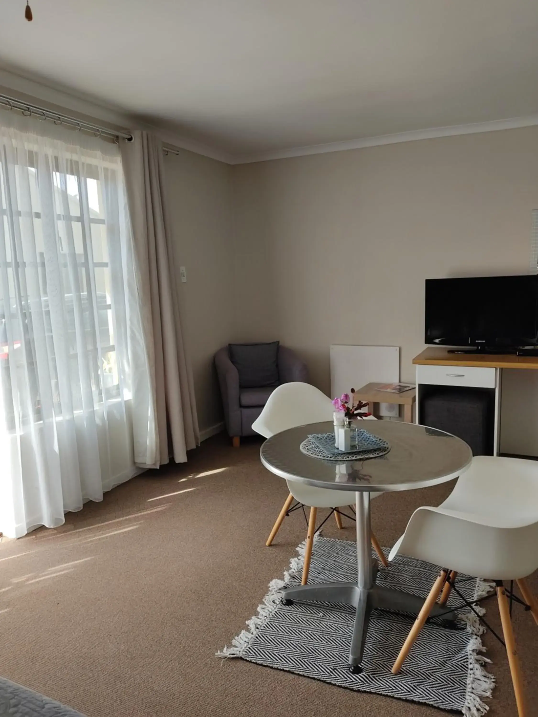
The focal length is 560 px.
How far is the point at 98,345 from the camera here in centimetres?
358

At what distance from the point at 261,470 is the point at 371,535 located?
1.75 m

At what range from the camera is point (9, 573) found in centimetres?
277

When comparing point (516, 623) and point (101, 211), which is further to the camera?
point (101, 211)

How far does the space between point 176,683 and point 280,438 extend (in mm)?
1015

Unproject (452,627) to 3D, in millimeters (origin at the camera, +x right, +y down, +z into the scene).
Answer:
(724, 1062, 2203)

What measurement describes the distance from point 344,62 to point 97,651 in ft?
9.83

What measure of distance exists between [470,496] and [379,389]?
2.23 meters

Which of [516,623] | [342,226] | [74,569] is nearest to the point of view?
[516,623]

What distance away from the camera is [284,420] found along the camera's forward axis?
2926mm

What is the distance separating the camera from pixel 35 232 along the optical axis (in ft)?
10.3

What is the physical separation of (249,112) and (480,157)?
1827 mm

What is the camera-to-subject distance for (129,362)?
3.88 m

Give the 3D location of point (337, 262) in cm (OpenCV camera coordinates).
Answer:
(60, -85, 492)

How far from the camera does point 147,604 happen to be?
2469mm

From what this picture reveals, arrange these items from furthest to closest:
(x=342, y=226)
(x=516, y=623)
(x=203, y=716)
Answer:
(x=342, y=226)
(x=516, y=623)
(x=203, y=716)

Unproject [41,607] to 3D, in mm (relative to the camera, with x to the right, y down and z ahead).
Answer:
(-1008, 1108, 2482)

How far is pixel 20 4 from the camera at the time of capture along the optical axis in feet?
7.23

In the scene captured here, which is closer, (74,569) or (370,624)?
(370,624)

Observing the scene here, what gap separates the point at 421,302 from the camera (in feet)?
15.1

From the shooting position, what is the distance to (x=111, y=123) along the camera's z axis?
372cm

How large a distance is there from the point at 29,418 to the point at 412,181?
11.1ft
